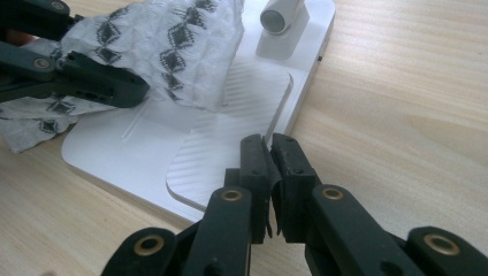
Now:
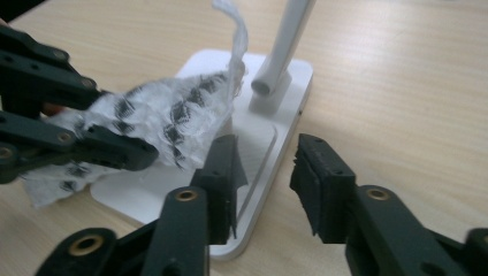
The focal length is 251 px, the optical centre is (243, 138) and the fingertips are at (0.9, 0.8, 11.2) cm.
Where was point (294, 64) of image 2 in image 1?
[311, 0]
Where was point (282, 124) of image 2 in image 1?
[298, 71]
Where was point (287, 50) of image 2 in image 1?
out of view
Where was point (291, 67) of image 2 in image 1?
[308, 3]
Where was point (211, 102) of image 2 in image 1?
[213, 24]
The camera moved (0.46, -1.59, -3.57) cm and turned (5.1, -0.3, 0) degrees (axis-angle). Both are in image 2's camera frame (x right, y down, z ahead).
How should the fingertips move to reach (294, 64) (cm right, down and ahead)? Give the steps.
Match in image 1: (311, 0)
Lens distortion: small
Without the rotation = (311, 0) rotated by (-5.1, 0.3, 0) degrees = (309, 28)
Shift in y = 28 - 64 = -36 px
Pixels from centre = 28 - 138 = -110 px
Depth = (focal length * move down - pixels from centre * move ahead) / shift = (251 * (-1.59) - (-110) * (-3.57)) / (-36) = (-399.09 - 392.7) / (-36) = -791.79 / (-36) = 22.0 cm
Right of the camera = (x - centre x) * depth / focal length = (294 - 243) * 22.0 / 251 = 4.5 cm
Down from the camera = (y - centre y) * depth / focal length = (64 - 138) * 22.0 / 251 = -6.5 cm
Offset = (right, down, depth) - fingertips = (4.5, -6.5, 22.0) - (0.9, 0.8, 11.2) = (3.6, -7.3, 10.8) cm
Between the fingers? no
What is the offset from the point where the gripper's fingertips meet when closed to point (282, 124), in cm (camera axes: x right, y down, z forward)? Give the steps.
Match in image 1: (298, 71)
Lens distortion: small
Without the rotation = (298, 71) rotated by (-5.1, 0.3, 0) degrees = (298, 94)
Shift in y = 94 - 124 = -30 px
Pixels from centre = 94 - 138 = -44 px
Depth = (focal length * move down - pixels from centre * move ahead) / shift = (251 * (-1.59) - (-44) * (-3.57)) / (-30) = (-399.09 - 157.08) / (-30) = -556.17 / (-30) = 18.5 cm
Right of the camera = (x - centre x) * depth / focal length = (282 - 243) * 18.5 / 251 = 2.9 cm
Down from the camera = (y - centre y) * depth / focal length = (124 - 138) * 18.5 / 251 = -1.0 cm
Offset = (right, down, depth) - fingertips = (2.9, -1.0, 18.5) - (0.9, 0.8, 11.2) = (2.0, -1.8, 7.3) cm
Between the fingers? no
